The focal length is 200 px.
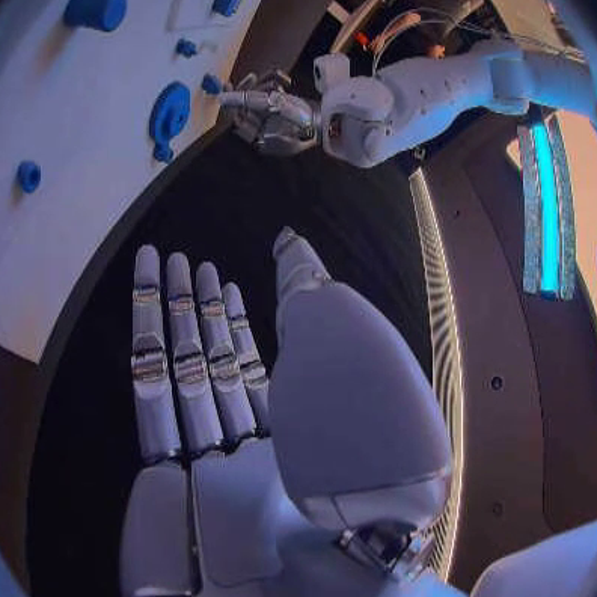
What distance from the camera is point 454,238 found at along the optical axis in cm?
140.7

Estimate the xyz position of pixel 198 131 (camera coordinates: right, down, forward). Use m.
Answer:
(-0.163, -0.224, 0.272)

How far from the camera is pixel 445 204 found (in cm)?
160.9

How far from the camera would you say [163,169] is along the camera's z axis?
0.784 ft

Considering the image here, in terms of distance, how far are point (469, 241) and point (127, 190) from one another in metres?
1.935

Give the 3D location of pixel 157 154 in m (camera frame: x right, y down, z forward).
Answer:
(-0.170, -0.144, 0.190)

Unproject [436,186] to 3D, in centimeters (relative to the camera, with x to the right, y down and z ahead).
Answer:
(147.7, -98.9, 178.2)

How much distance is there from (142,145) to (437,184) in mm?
2464

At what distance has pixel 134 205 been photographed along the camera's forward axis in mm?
207

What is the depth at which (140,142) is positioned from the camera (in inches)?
6.07

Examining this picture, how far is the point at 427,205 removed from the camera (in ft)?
5.884

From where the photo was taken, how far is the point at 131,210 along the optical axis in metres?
0.204

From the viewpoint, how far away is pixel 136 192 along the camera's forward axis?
0.194 m

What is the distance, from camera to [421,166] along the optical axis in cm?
209.4

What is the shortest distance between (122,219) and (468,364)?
1.599 m

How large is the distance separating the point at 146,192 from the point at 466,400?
1560 millimetres
